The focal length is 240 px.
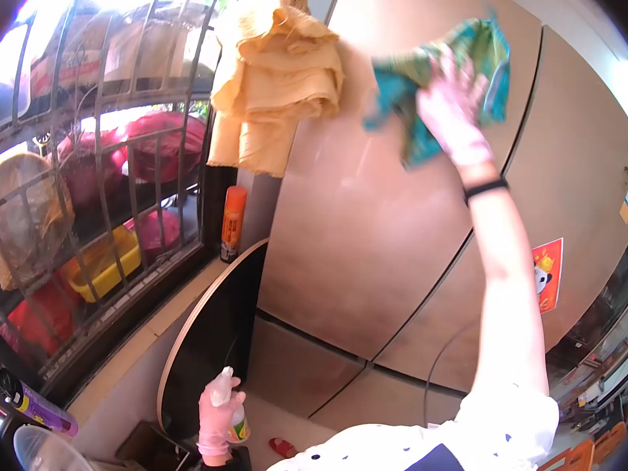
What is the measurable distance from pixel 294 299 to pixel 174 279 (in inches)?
16.25

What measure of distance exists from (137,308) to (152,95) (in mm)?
598

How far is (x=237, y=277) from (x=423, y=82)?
0.738 m

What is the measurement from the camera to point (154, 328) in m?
0.523

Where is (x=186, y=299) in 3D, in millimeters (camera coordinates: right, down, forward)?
(-387, 194, 645)

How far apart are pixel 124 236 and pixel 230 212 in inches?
16.14

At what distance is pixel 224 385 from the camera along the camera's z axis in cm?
36.4

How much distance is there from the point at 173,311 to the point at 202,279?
15.4cm

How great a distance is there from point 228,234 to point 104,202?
413 millimetres

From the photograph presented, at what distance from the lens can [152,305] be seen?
0.591m

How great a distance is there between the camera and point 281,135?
0.368m

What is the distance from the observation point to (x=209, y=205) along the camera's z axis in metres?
0.686

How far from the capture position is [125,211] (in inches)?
26.45

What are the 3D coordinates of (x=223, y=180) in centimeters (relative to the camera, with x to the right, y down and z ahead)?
(-27.6, -16.7, 69.0)

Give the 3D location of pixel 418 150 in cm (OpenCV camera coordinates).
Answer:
(17.0, -13.9, 35.2)

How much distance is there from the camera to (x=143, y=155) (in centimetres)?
57.9

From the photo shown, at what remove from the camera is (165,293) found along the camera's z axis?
2.086 feet

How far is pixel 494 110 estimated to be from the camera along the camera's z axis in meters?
0.251
